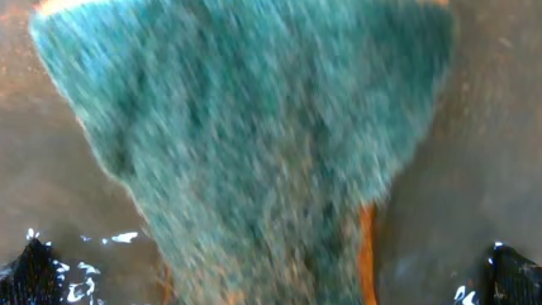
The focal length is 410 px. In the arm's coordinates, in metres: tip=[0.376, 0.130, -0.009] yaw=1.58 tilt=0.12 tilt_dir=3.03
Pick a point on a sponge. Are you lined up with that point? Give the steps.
Sponge: at (245, 122)
Going straight down, the gripper lands at: (268, 268)
Offset right in the image ~ -0.005 m
Offset up in the image ~ 0.041 m
Image right, in the arm's axes = (cos(yaw), sin(yaw)) = (cos(1.58), sin(1.58)) = (-0.009, 1.000)
Image up, in the arm's axes = (-sin(yaw), cos(yaw)) = (-1.000, -0.009)
Move = offset right * image right + offset up * image up = -0.005 * (-0.009, 1.000) + 0.041 * (-1.000, -0.009) = (-0.041, -0.005) m
Target = tip + move = (0.376, 0.130) + (-0.041, -0.005) = (0.335, 0.125) m
Distance to move = sqrt((-0.041)**2 + (-0.005)**2) = 0.041 m
Lined up (within 0.02 m)? 0.041 >= 0.02, so no
